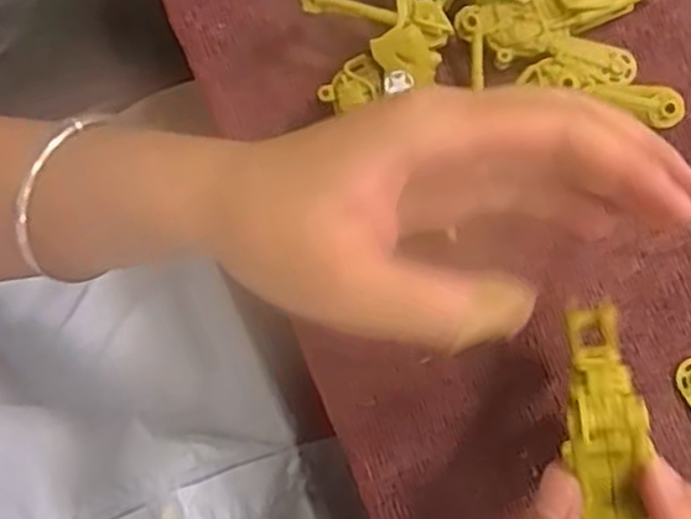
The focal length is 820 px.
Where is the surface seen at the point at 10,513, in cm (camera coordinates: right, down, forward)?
(-10.2, 7.8, 27.9)

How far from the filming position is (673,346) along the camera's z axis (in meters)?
0.313

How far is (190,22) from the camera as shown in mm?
340

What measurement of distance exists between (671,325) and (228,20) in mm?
218

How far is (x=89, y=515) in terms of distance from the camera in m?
0.326

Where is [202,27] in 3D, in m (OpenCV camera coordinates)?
(-0.057, -0.096, 0.339)

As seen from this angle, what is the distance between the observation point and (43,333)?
41.0 centimetres

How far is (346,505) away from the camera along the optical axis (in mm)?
498

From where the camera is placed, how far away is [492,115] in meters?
0.208

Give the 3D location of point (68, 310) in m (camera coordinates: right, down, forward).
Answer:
(-0.130, 0.022, 0.418)

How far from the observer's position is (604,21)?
32.6 centimetres

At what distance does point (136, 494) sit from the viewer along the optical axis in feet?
1.167

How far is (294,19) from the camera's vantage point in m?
0.338
